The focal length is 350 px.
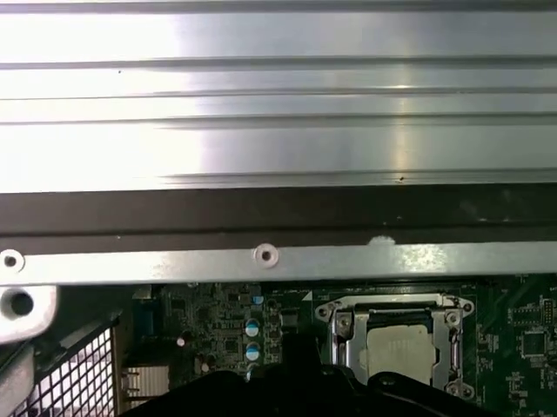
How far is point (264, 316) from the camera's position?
8.67 inches

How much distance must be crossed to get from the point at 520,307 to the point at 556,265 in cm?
19.3

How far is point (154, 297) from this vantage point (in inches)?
8.56

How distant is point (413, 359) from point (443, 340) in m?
0.022

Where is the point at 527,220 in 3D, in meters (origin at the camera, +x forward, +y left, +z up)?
(0.069, -0.050, -0.001)

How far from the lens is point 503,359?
22.5 centimetres

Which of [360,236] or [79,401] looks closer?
[360,236]

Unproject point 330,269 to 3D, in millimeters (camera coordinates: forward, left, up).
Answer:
(68, -10, -11)

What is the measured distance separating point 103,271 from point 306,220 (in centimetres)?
4.0

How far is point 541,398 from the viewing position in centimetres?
22.7

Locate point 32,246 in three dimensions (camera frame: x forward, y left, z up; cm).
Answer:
(6.6, 4.8, -0.6)

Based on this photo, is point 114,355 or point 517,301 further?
point 517,301

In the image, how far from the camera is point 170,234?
0.068 meters

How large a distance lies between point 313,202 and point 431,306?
18.8 centimetres

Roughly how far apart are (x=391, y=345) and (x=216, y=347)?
0.363 feet

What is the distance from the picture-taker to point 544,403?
0.227 meters

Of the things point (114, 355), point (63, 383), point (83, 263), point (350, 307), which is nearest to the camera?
point (83, 263)

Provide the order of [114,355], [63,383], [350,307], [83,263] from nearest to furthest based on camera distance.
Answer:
[83,263]
[63,383]
[114,355]
[350,307]

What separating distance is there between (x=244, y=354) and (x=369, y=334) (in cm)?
8.0

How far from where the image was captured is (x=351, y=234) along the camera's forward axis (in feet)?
0.224

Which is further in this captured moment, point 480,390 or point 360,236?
point 480,390

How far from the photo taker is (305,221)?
0.068 m

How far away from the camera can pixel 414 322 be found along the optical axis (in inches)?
8.55
